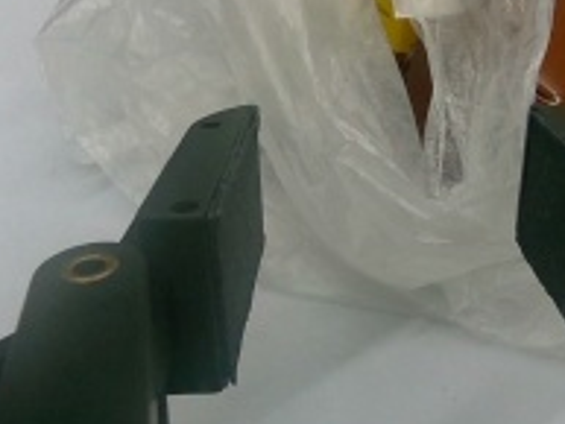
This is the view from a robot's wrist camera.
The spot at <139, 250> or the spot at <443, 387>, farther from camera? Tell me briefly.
Looks like the spot at <443, 387>.

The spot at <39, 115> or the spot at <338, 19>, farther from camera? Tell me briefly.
Looks like the spot at <39, 115>.

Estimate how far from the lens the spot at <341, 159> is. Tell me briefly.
Looks like 158 millimetres.

